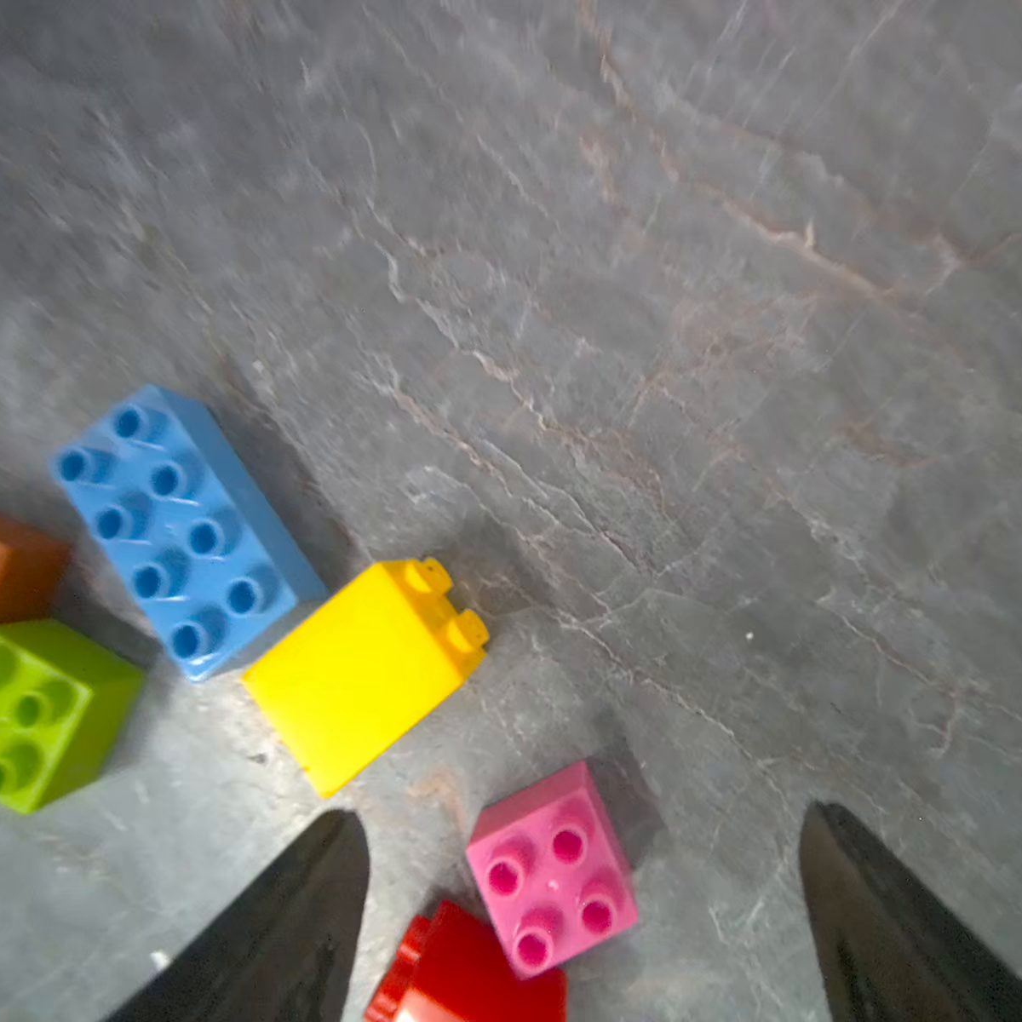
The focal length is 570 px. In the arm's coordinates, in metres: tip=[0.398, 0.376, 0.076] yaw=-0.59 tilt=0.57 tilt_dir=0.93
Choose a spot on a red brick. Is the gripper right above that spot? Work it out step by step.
Red brick: at (470, 973)
Spot straight below the gripper: (579, 733)
Gap right in the picture ≈ -0.025 m
Gap up in the picture ≈ -0.047 m
Picture right, in the arm's axes = (cos(yaw), sin(yaw)) = (cos(-0.59), sin(-0.59)) = (0.831, -0.556)
Picture up, in the arm's axes = (-sin(yaw), cos(yaw)) = (0.556, 0.831)
Move = gap right × picture right + gap up × picture up = -0.025 × (0.831, -0.556) + (-0.047) × (0.556, 0.831) = (-0.047, -0.025) m
Target = tip + move = (0.398, 0.376) + (-0.047, -0.025) = (0.351, 0.351) m
Distance to move = √((-0.047)² + (-0.025)²) = 0.053 m
Lined up (within 0.02 m)? 0.053 ≥ 0.02, so no
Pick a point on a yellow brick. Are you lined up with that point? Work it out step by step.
Yellow brick: at (362, 671)
Spot straight below the gripper: (579, 733)
Gap right in the picture ≈ -0.048 m
Gap up in the picture ≈ 0.021 m
Picture right, in the arm's axes = (cos(yaw), sin(yaw)) = (cos(-0.59), sin(-0.59)) = (0.831, -0.556)
Picture up, in the arm's axes = (-sin(yaw), cos(yaw)) = (0.556, 0.831)
Move = gap right × picture right + gap up × picture up = -0.048 × (0.831, -0.556) + 0.021 × (0.556, 0.831) = (-0.028, 0.044) m
Target = tip + move = (0.398, 0.376) + (-0.028, 0.044) = (0.370, 0.420) m
Distance to move = √((-0.028)² + 0.044²) = 0.052 m
Lined up (within 0.02 m)? 0.052 ≥ 0.02, so no
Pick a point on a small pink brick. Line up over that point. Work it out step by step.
Small pink brick: at (552, 871)
Spot straight below the gripper: (579, 733)
Gap right in the picture ≈ -0.006 m
Gap up in the picture ≈ -0.025 m
Picture right, in the arm's axes = (cos(yaw), sin(yaw)) = (cos(-0.59), sin(-0.59)) = (0.831, -0.556)
Picture up, in the arm's axes = (-sin(yaw), cos(yaw)) = (0.556, 0.831)
Move = gap right × picture right + gap up × picture up = -0.006 × (0.831, -0.556) + (-0.025) × (0.556, 0.831) = (-0.019, -0.017) m
Target = tip + move = (0.398, 0.376) + (-0.019, -0.017) = (0.379, 0.359) m
Distance to move = √((-0.019)² + (-0.017)²) = 0.025 m
Lined up already (within 0.02 m)? 0.025 ≥ 0.02, so no
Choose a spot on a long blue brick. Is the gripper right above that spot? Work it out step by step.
Long blue brick: at (180, 531)
Spot straight below the gripper: (579, 733)
Gap right in the picture ≈ -0.097 m
Gap up in the picture ≈ 0.050 m
Picture right, in the arm's axes = (cos(yaw), sin(yaw)) = (cos(-0.59), sin(-0.59)) = (0.831, -0.556)
Picture up, in the arm's axes = (-sin(yaw), cos(yaw)) = (0.556, 0.831)
Move = gap right × picture right + gap up × picture up = -0.097 × (0.831, -0.556) + 0.050 × (0.556, 0.831) = (-0.053, 0.095) m
Target = tip + move = (0.398, 0.376) + (-0.053, 0.095) = (0.345, 0.471) m
Distance to move = √((-0.053)² + 0.095²) = 0.109 m
Lined up (within 0.02 m)? 0.109 ≥ 0.02, so no
